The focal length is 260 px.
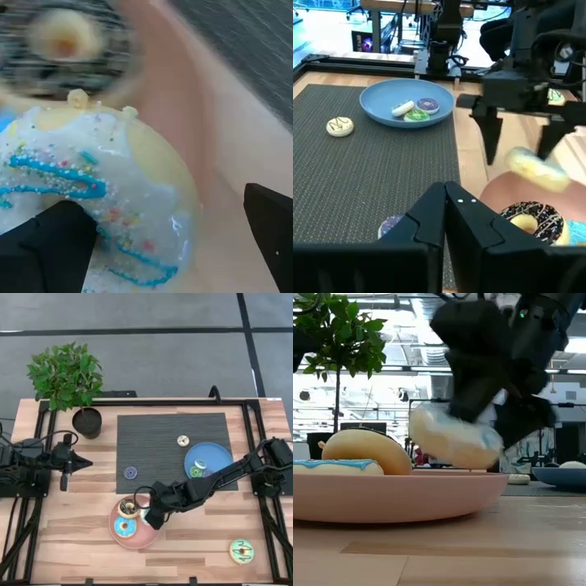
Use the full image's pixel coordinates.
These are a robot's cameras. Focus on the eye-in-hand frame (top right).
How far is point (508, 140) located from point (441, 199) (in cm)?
45.9

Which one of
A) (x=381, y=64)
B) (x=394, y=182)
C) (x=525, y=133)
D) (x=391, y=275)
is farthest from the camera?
(x=381, y=64)

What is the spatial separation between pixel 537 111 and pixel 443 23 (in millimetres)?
402

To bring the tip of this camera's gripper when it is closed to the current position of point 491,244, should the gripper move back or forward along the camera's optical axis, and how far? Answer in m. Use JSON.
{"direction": "back", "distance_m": 0.050}

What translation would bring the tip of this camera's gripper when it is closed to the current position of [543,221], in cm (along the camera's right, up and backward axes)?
(11.0, -6.1, -18.1)

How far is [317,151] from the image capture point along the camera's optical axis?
43.7cm

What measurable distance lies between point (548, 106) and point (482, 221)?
11.57 inches

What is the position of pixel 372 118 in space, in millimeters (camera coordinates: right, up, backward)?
(-140, 58, -542)

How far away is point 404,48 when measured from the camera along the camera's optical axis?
3.240m

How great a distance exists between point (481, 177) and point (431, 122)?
0.502ft

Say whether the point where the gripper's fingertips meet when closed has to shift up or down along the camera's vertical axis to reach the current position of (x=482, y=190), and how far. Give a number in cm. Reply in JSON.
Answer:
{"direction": "down", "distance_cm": 4.0}

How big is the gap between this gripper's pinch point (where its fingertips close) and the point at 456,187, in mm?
11

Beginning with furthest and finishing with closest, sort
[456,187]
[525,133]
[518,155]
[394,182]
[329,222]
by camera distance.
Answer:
[525,133] > [394,182] > [518,155] > [329,222] > [456,187]

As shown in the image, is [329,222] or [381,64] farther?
[381,64]

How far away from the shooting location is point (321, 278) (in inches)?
1.36

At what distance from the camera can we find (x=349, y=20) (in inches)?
182.94

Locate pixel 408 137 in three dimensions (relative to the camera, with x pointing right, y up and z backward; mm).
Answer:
(-58, 16, -498)

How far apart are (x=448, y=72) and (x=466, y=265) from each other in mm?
697

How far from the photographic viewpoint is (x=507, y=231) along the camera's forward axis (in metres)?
0.066

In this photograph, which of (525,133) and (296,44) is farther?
(296,44)

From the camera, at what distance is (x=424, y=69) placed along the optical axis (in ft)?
2.420

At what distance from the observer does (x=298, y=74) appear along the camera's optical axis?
0.678m

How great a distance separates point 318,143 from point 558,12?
0.403m

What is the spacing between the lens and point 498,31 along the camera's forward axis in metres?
2.496

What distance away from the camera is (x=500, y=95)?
0.304 meters

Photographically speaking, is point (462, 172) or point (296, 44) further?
point (296, 44)

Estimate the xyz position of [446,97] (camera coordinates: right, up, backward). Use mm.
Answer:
(15, 112, -604)
